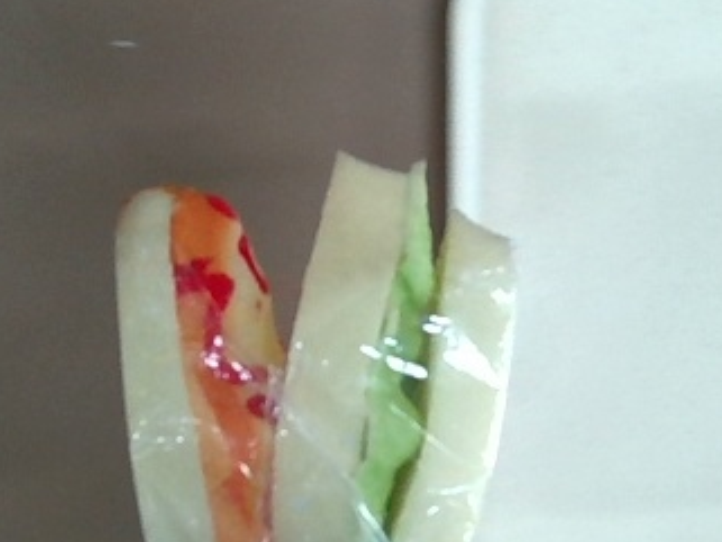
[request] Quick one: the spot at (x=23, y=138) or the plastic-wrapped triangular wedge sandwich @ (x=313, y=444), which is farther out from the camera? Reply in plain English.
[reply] Of the plastic-wrapped triangular wedge sandwich @ (x=313, y=444) and the spot at (x=23, y=138), the one with the larger depth is the spot at (x=23, y=138).
